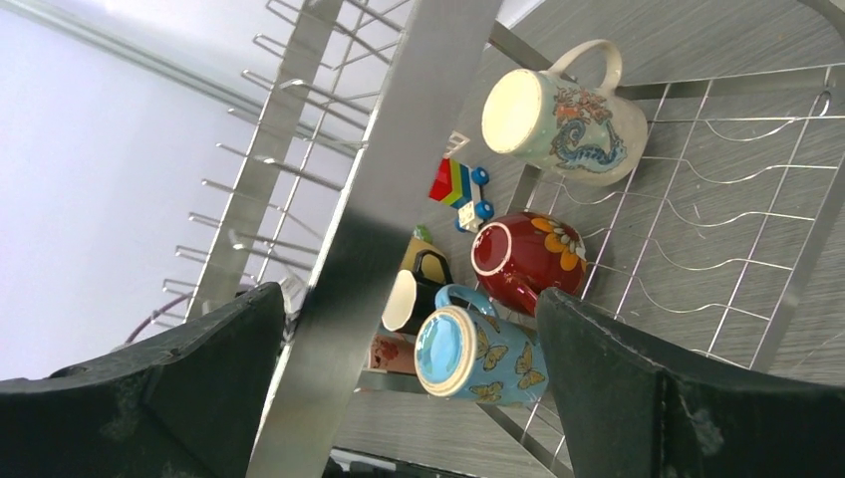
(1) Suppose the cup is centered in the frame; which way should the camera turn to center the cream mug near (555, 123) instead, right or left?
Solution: Right
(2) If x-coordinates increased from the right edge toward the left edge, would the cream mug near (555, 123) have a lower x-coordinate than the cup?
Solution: Yes
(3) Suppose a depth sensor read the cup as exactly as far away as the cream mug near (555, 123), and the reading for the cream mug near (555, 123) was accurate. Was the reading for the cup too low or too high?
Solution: Too low
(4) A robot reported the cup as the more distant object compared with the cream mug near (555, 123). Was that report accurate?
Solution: Yes
